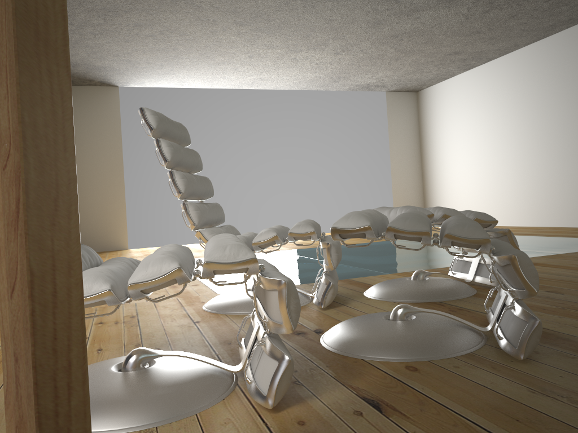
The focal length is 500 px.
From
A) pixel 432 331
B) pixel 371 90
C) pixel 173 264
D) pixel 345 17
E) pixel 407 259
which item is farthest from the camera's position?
pixel 371 90

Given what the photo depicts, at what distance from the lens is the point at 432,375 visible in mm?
1313

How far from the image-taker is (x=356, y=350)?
1.52 m

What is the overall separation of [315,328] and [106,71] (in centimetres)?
587

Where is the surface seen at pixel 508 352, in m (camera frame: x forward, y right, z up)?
(1.38, 0.61, -0.42)

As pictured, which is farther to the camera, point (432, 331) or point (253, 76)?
point (253, 76)

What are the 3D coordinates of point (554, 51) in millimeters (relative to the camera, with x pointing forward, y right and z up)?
(6352, 3364, 1913)

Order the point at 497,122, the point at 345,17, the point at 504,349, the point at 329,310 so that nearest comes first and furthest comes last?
the point at 504,349 → the point at 329,310 → the point at 345,17 → the point at 497,122

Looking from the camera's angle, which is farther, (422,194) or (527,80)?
(422,194)

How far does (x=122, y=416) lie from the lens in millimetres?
1110

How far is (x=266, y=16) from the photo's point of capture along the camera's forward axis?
515 centimetres

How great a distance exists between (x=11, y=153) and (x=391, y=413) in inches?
35.7

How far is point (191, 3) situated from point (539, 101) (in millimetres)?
4670

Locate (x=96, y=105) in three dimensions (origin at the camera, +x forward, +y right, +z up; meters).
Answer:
(7.40, -2.84, 1.43)

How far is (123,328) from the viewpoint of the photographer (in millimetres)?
2111

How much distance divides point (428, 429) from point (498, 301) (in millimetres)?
843

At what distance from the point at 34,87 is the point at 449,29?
603 cm

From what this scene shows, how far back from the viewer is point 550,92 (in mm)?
6442

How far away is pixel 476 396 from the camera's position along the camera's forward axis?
1158 mm

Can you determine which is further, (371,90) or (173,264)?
(371,90)

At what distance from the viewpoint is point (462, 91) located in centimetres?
805

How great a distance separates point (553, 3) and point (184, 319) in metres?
5.20

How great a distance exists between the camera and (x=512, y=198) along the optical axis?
716 centimetres
